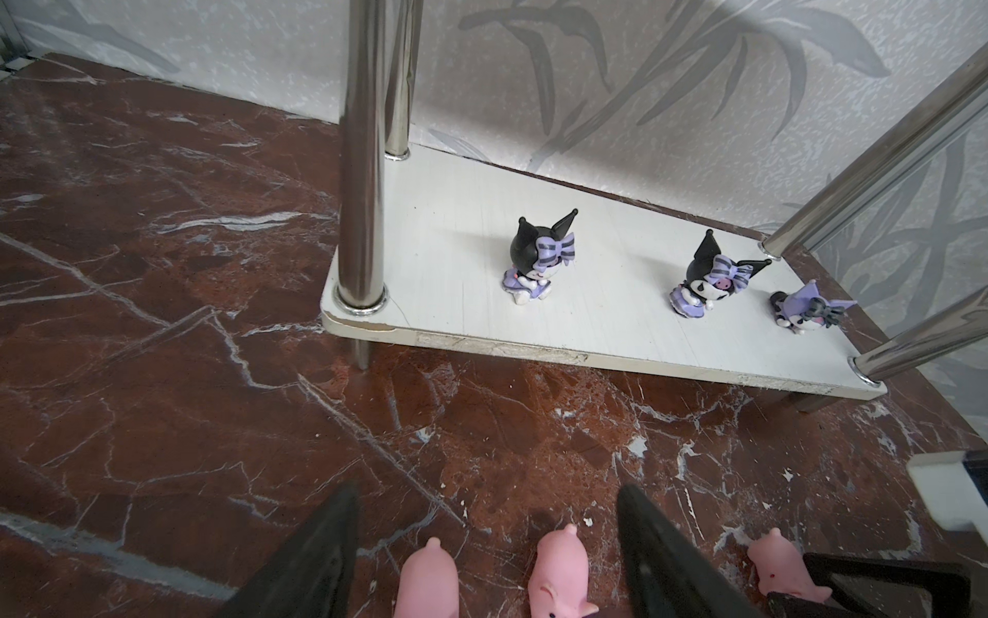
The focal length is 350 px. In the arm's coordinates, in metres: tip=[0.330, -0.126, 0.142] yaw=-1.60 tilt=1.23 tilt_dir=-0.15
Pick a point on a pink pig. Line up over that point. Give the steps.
Pink pig: pixel (557, 584)
Where the gripper would land: (418, 571)
Offset right in the image ≈ 0.073 m
Offset up in the image ≈ -0.003 m
Image right, in the arm's axes = (cos(yaw), sin(yaw)) = (cos(-1.60), sin(-1.60)) = (-0.029, -1.000)
Image up, in the arm's axes = (-sin(yaw), cos(yaw)) = (1.000, -0.029)
Move = offset right × image right + offset up × image up = 0.073 × (-0.029, -1.000) + (-0.003) × (1.000, -0.029) = (-0.005, -0.073) m
Goal = tip + move = (0.330, -0.126) + (-0.005, -0.073) = (0.325, -0.199) m
Distance to move = √((-0.005)² + (-0.073)²) = 0.073 m
Already lined up (within 0.02 m)? 0.073 ≥ 0.02, so no
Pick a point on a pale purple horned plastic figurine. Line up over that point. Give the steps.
Pale purple horned plastic figurine: pixel (804, 312)
Where the gripper would land: (418, 571)
Offset right in the image ≈ 0.310 m
Offset up in the image ≈ 0.179 m
Image right, in the arm's axes = (cos(yaw), sin(yaw)) = (cos(-1.60), sin(-1.60)) = (-0.029, -1.000)
Image up, in the arm's axes = (-sin(yaw), cos(yaw)) = (1.000, -0.029)
Move = offset right × image right + offset up × image up = 0.310 × (-0.029, -1.000) + 0.179 × (1.000, -0.029) = (0.170, -0.315) m
Goal = tip + move = (0.330, -0.126) + (0.170, -0.315) = (0.500, -0.441) m
Distance to move = √(0.170² + (-0.315)²) = 0.358 m
Already lined up (within 0.02 m)? 0.358 ≥ 0.02, so no
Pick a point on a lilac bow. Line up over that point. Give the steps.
Lilac bow: pixel (725, 269)
Where the gripper would land: (418, 571)
Offset right in the image ≈ 0.184 m
Offset up in the image ≈ 0.162 m
Image right, in the arm's axes = (cos(yaw), sin(yaw)) = (cos(-1.60), sin(-1.60)) = (-0.029, -1.000)
Image up, in the arm's axes = (-sin(yaw), cos(yaw)) = (1.000, -0.029)
Move = offset right × image right + offset up × image up = 0.184 × (-0.029, -1.000) + 0.162 × (1.000, -0.029) = (0.157, -0.189) m
Goal = tip + move = (0.330, -0.126) + (0.157, -0.189) = (0.487, -0.315) m
Distance to move = √(0.157² + (-0.189)²) = 0.246 m
Already lined up (within 0.02 m)? 0.246 ≥ 0.02, so no
